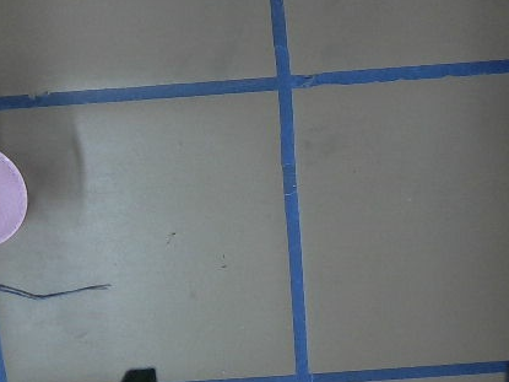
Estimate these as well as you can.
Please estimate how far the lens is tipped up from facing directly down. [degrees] Around 12°
